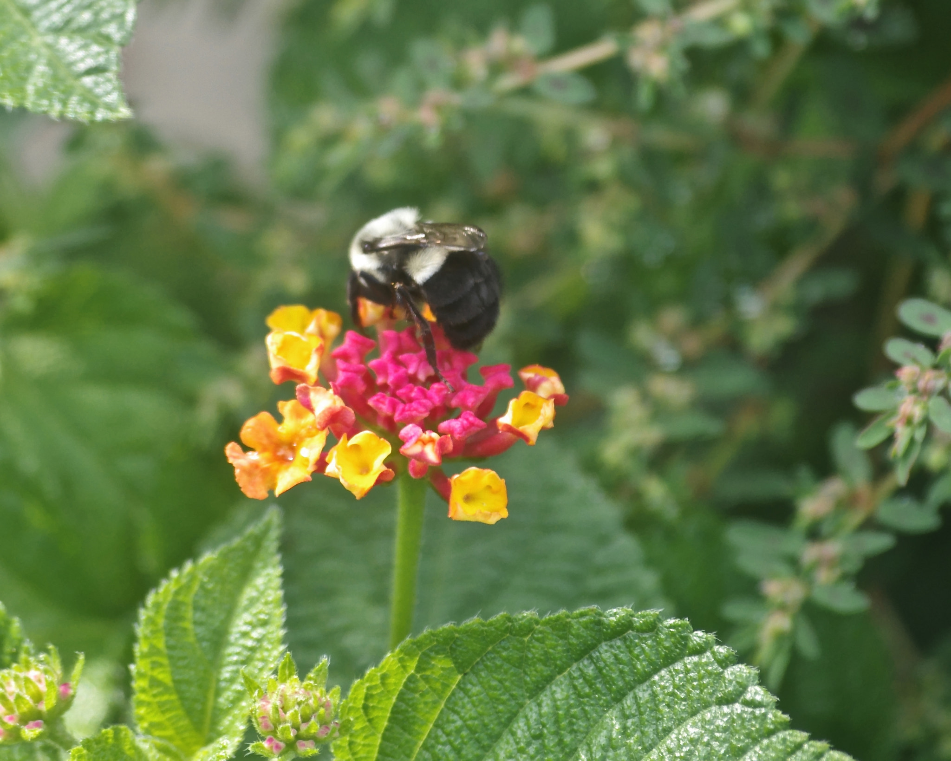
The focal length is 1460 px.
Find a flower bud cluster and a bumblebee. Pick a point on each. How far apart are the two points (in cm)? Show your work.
Flower bud cluster: at (387, 411), depth: about 14.2 cm
Bumblebee: at (427, 275), depth: about 15.2 cm
Offset in the image plane: about 1.4 cm
Depth offset = 15.2 - 14.2 = 1.0 cm
Straight-line distance = sqrt(offset in the image plane^2 + depth offset^2) = sqrt(1.4^2 + 1.0^2) = 1.7 cm
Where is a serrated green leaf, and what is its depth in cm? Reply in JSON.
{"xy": [454, 558], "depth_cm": 18.4}
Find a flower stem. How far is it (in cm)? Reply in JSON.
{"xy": [405, 556], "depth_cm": 14.8}
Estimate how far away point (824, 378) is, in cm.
22.4
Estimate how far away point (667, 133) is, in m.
0.20
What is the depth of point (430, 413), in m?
0.14
